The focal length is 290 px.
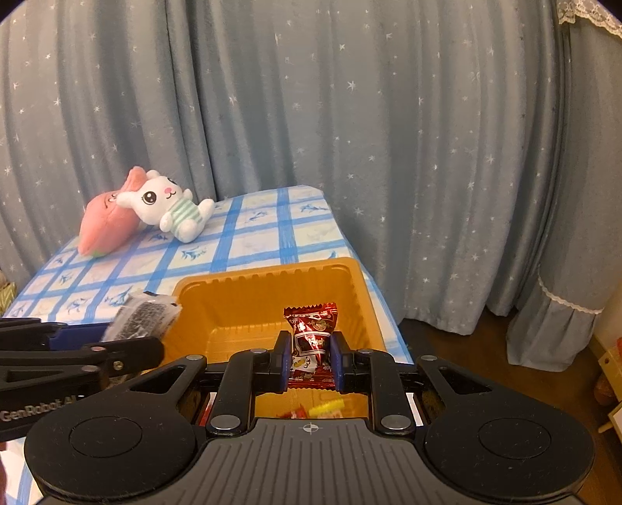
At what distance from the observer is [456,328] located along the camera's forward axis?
44.54 inches

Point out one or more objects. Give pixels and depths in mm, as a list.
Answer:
- red candy pack (312,341): 137 mm
- orange tray (269,306): 332 mm

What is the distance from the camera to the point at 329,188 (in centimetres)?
81.3

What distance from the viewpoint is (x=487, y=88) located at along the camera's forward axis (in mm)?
629

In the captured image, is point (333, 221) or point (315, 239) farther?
point (333, 221)

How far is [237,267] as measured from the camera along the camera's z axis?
0.45m

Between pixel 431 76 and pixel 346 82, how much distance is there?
0.28m

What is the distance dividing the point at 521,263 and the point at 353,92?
3.102 ft

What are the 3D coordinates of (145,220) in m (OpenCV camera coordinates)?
(-0.307, -0.091, 0.482)

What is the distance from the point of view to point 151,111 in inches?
21.86

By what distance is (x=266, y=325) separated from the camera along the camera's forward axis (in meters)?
0.34

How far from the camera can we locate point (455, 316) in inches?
43.57

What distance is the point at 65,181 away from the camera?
63.1 cm

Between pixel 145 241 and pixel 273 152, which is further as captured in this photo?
pixel 273 152

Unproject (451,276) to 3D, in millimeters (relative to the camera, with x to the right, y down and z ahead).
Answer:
(549, 28, 1030)

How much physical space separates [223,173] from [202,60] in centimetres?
31.8

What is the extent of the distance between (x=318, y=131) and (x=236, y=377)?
75.3cm
